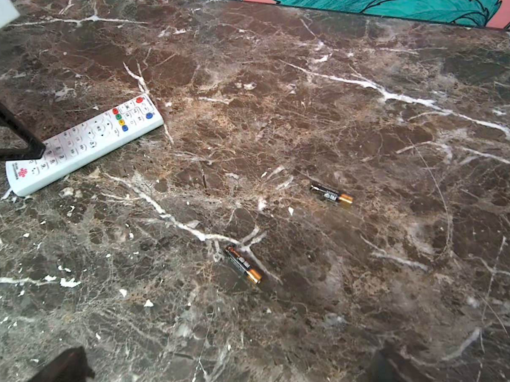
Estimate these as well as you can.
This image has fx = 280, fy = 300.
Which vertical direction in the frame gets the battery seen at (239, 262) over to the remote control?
up
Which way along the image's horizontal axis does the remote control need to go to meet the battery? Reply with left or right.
right
